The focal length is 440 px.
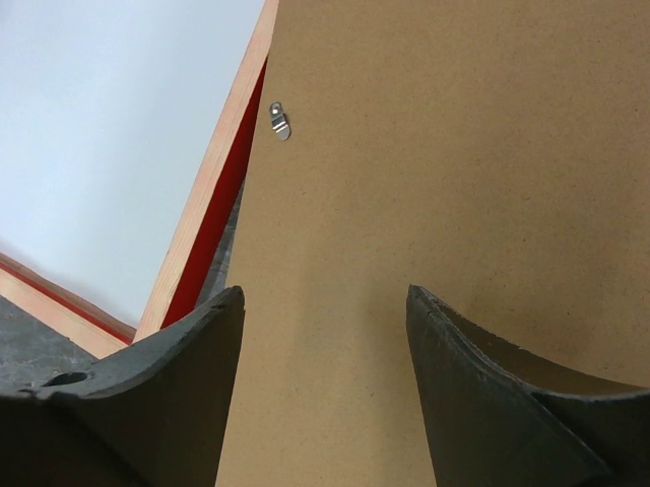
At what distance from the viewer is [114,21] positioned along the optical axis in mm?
329

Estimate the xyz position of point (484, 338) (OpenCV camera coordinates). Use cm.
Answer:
(3.5, 2.1, 9.6)

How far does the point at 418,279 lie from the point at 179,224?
13.5 cm

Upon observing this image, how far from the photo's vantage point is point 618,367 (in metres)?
0.153

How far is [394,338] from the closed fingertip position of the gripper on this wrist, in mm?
55

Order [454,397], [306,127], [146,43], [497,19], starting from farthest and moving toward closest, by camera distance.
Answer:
[146,43], [306,127], [497,19], [454,397]

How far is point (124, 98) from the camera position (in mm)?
307

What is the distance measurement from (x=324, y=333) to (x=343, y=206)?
0.196 feet

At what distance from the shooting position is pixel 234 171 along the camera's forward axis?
242 millimetres

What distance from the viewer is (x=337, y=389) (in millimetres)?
196

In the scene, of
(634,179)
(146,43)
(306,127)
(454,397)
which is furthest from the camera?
(146,43)

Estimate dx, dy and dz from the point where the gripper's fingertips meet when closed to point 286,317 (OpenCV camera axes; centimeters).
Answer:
(-1.8, 1.8, 6.2)

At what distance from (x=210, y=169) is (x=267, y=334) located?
0.312 feet

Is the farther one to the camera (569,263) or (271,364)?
(271,364)

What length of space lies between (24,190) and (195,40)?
0.176 m

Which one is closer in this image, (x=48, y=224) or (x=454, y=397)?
(x=454, y=397)

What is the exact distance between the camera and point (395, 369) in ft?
0.611

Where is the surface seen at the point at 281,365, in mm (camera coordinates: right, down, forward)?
(-21, 59, 209)

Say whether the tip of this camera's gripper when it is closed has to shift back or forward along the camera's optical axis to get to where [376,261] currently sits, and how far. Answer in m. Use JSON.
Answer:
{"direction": "forward", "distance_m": 0.047}

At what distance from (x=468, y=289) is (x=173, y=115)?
216 millimetres

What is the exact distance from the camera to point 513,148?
177mm

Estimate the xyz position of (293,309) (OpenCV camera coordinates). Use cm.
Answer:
(-1.5, 3.2, 21.1)

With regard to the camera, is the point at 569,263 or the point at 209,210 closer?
the point at 569,263

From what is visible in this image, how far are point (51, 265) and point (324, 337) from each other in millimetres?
218

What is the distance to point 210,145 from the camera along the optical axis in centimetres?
24.5

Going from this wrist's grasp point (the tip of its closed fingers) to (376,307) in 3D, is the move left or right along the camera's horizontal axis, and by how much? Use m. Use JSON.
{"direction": "right", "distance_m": 0.023}

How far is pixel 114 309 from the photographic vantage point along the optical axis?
0.271 m
